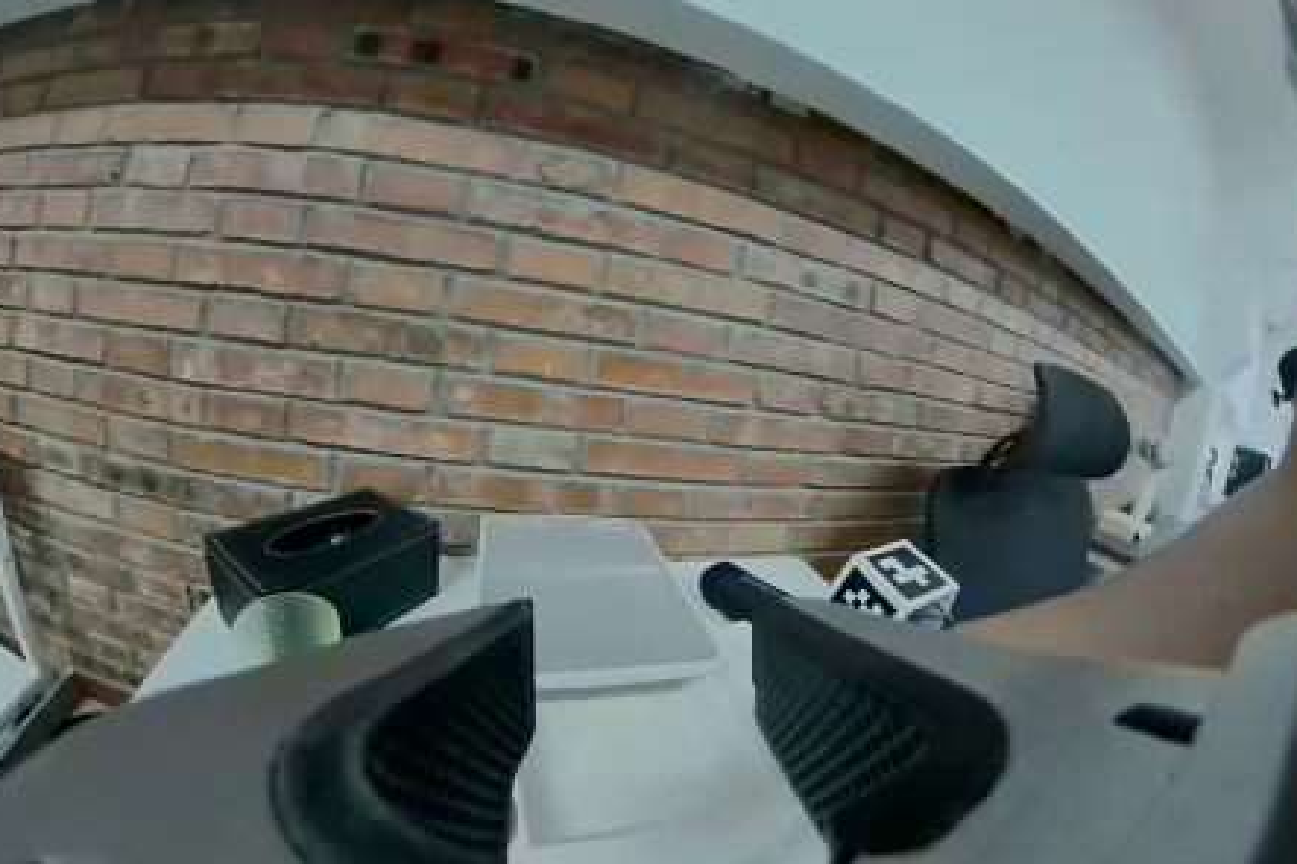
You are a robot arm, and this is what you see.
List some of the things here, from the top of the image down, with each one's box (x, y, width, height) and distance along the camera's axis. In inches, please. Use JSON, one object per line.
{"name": "black tissue box", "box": [205, 492, 234, 146], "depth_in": 13.9}
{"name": "clear plastic container", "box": [477, 515, 240, 176], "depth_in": 14.6}
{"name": "black and white cube", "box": [831, 542, 126, 76], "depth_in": 11.5}
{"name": "green cup", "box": [231, 592, 112, 73], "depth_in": 9.5}

